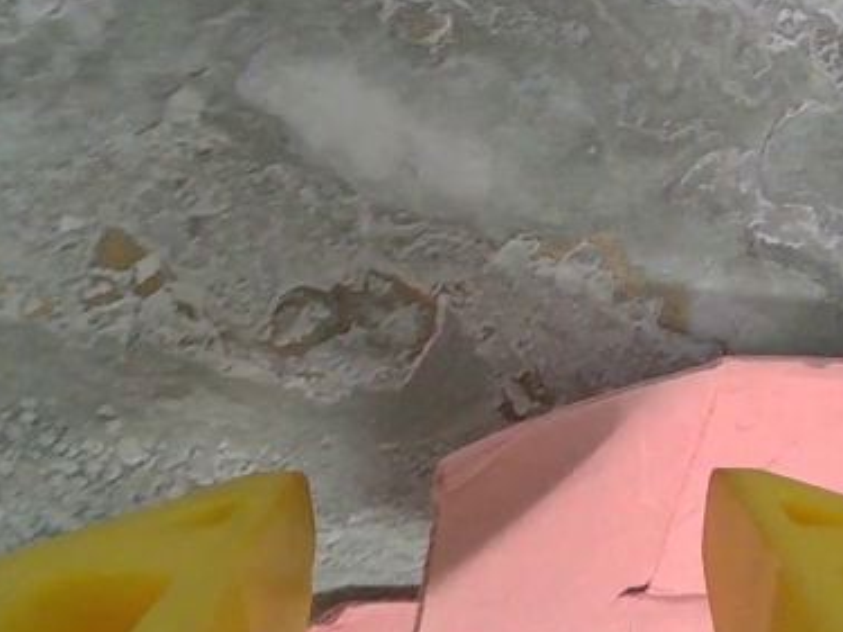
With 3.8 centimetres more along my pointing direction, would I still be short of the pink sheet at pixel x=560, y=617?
no
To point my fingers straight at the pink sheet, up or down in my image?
down
